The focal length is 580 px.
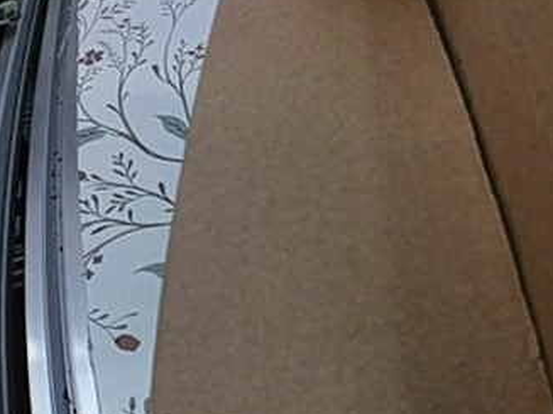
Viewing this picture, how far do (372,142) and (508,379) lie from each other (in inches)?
1.80

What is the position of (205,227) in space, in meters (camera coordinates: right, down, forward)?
(-0.011, 0.003, 0.085)

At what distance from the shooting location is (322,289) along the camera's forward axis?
3.02 inches

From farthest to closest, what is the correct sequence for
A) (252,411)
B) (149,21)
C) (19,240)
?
(149,21) > (19,240) > (252,411)

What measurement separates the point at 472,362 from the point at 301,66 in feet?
0.220

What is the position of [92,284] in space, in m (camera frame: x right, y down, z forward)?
(-0.066, 0.026, 0.197)

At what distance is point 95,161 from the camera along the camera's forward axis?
0.241m

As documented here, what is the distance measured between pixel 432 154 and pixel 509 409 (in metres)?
0.045

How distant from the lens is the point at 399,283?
0.252 feet

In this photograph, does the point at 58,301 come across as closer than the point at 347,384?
No

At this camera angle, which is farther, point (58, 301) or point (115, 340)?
point (58, 301)

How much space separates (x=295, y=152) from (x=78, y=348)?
131 millimetres

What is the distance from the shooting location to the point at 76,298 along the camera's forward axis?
0.199 meters

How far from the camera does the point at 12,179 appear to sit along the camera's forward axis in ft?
0.831

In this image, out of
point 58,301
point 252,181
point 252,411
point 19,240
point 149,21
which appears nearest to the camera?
point 252,411

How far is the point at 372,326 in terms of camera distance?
7.2 cm

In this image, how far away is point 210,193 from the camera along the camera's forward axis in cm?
9.0

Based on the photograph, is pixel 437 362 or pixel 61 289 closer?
pixel 437 362

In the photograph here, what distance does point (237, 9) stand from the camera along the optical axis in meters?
0.129

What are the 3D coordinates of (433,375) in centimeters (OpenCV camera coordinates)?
(1.9, 2.1, 6.7)

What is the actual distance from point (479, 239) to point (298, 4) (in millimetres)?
74

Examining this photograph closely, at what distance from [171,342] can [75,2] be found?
34.0 centimetres

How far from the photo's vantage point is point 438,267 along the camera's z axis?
0.078 meters
